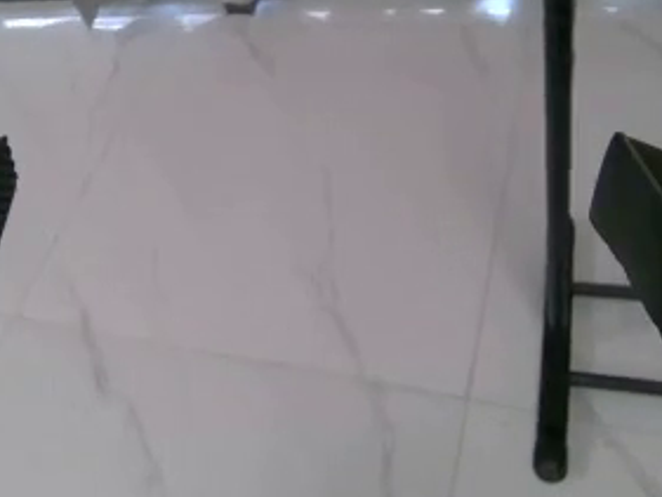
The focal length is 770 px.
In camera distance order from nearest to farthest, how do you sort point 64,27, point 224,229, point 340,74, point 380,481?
point 380,481
point 224,229
point 340,74
point 64,27

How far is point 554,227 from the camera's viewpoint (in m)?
0.912

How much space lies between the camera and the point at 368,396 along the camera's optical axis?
112.8 cm

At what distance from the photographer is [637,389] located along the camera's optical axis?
1.066 m

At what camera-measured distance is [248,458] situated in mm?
1103

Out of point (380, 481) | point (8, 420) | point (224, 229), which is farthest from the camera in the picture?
point (224, 229)

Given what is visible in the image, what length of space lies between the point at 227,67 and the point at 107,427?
794mm

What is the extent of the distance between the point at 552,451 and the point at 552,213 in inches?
12.36

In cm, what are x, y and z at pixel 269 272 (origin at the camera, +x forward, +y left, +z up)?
(127.8, 10.4, -3.7)

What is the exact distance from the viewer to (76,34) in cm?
176.0

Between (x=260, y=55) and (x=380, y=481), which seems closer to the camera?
(x=380, y=481)

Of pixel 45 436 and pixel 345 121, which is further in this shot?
pixel 345 121

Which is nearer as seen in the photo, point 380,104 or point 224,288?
point 224,288

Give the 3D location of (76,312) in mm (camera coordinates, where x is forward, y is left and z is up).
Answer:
(1297, 440, -110)

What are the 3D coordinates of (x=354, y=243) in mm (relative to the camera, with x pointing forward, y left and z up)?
(1284, -35, 10)

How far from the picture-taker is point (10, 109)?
1645mm

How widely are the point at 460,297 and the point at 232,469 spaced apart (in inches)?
16.50

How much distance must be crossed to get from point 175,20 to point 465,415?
3.676 ft

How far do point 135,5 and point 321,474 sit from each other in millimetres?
1223

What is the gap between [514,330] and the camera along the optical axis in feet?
3.766

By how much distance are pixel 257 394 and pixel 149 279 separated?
12.02 inches

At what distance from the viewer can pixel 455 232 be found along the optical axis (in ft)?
4.142

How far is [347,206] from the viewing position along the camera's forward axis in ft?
4.355
